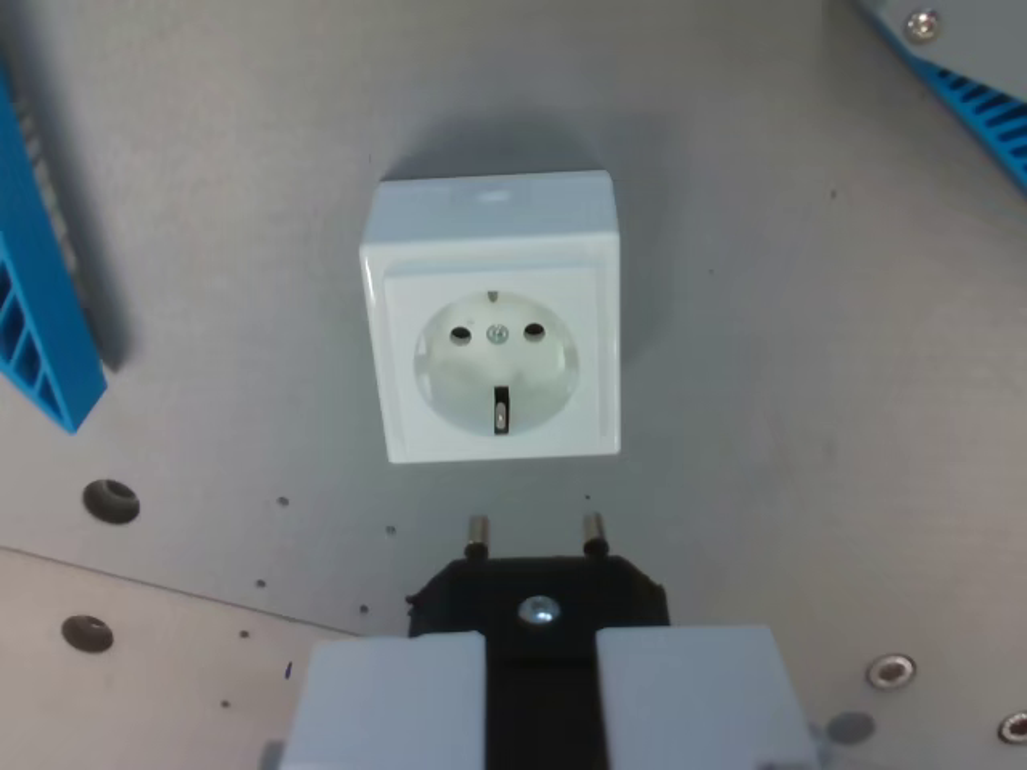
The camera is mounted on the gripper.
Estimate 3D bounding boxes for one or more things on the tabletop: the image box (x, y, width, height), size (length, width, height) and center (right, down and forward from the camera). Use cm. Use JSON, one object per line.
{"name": "white power socket", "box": [361, 172, 258, 292], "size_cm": [6.0, 5.9, 5.1], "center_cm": [-0.4, -2.0, 25.5]}

